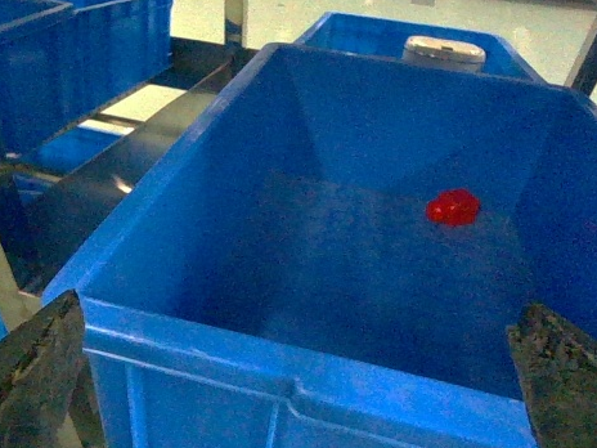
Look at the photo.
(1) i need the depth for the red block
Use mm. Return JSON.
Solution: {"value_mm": 609}
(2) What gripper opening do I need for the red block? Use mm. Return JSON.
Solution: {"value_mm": 62}
